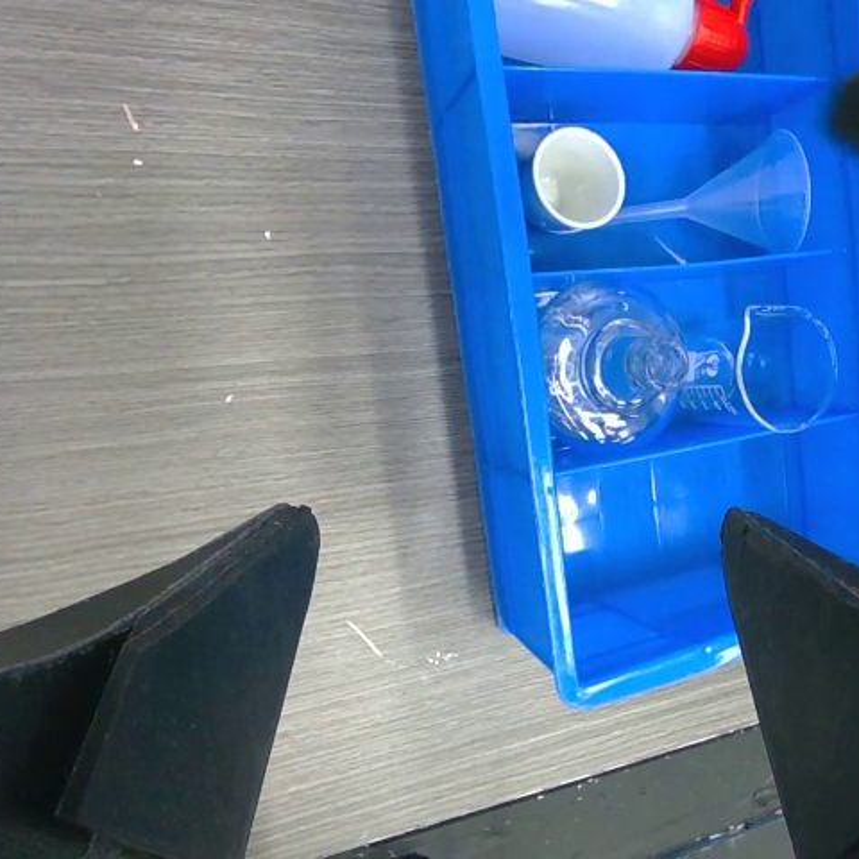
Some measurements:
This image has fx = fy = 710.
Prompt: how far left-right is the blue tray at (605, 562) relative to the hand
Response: right by 0.042 metres

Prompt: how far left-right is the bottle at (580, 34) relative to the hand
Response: right by 0.026 metres

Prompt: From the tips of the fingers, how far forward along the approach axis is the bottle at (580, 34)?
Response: 0.245 metres

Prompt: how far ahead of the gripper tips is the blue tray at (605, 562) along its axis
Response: 0.103 metres

